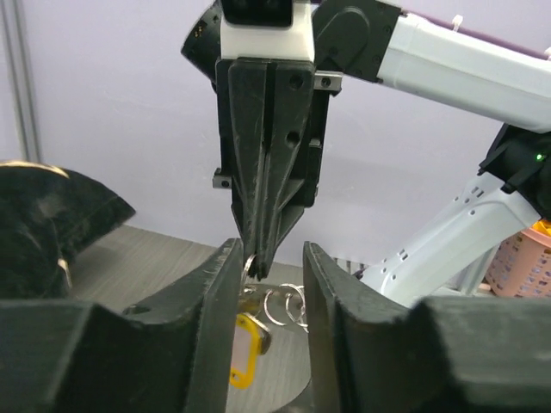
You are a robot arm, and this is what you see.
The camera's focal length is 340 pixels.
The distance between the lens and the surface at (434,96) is 29.2 cm.
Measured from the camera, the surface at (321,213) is 73.4 cm away.
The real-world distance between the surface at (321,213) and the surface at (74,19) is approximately 63.6 cm.
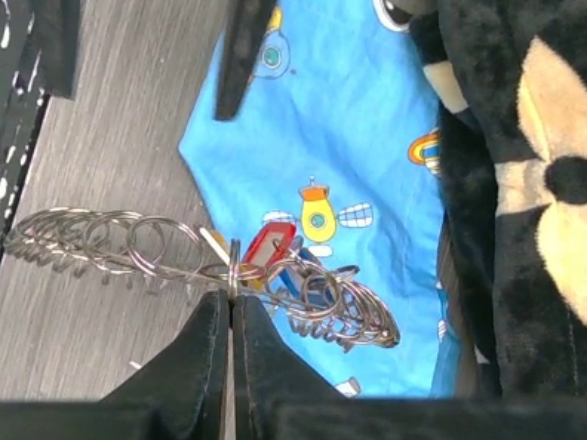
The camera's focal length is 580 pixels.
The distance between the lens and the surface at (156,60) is 36.2 cm.
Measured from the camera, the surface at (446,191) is 40.1 cm away.
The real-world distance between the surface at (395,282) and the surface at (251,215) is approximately 10.0 cm.
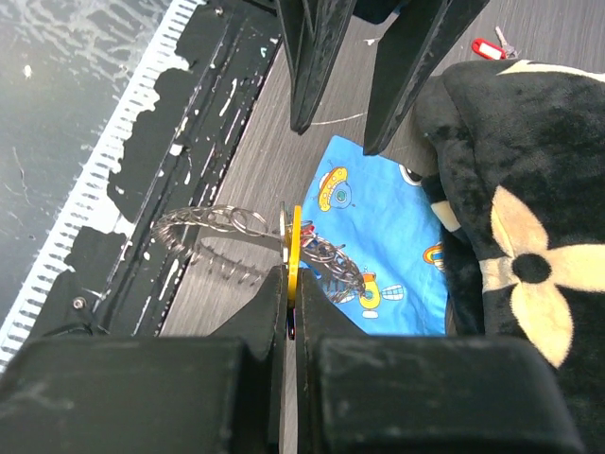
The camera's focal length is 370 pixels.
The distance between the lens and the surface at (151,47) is 40.4 cm.
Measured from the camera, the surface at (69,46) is 38.8 cm away.
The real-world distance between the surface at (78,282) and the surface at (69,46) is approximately 24.9 cm.
